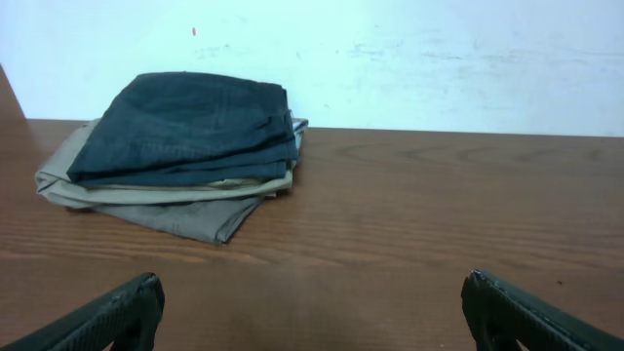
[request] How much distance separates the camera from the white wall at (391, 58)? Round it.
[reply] 53 cm
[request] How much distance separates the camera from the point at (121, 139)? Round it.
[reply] 36 cm
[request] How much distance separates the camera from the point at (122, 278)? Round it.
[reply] 29 cm
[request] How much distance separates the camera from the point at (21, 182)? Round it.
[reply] 42 cm
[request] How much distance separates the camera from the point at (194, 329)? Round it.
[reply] 25 cm
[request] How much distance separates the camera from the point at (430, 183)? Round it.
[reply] 45 cm
